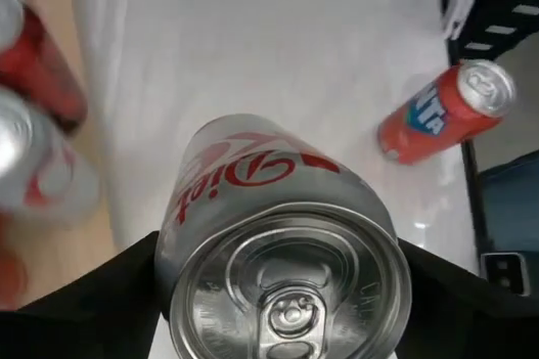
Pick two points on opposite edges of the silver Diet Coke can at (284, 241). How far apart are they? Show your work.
Real size ≈ 5.8 cm
Edge pixels: (158, 241), (397, 241)
Size in pixels = 397 - 158 = 239 px
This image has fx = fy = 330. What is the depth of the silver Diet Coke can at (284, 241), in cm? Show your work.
Distance = focal length · real size / size in pixels = 330 · 5.8 / 239 = 8.0 cm
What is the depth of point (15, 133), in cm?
17.8
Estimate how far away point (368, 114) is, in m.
0.41
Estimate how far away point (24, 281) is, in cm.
25.7
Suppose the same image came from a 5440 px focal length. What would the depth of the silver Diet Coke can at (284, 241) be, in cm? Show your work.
Distance = focal length · real size / size in pixels = 5440 · 5.8 / 239 = 132.0 cm
